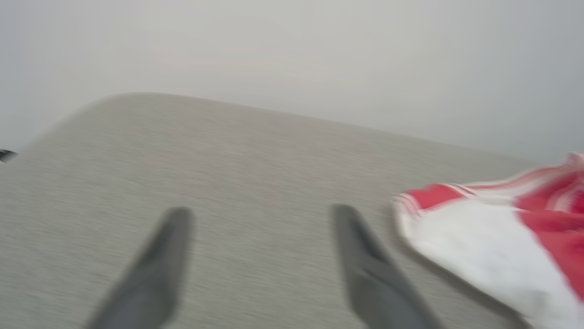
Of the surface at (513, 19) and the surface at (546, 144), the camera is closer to the surface at (513, 19).
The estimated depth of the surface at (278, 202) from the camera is 31.4 centimeters.
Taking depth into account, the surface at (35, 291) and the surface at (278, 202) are 19.1 centimeters apart.
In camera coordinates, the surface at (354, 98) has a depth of 69.5 centimeters.
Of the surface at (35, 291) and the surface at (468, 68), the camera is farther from the surface at (468, 68).
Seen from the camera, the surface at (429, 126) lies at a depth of 71.6 centimeters.
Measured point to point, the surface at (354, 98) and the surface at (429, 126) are 16.0 centimeters apart.
